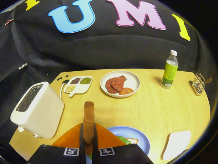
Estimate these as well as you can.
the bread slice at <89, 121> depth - 110 mm
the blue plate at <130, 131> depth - 228 mm
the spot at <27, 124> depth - 128 mm
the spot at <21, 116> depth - 131 mm
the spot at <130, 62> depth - 605 mm
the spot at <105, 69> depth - 663 mm
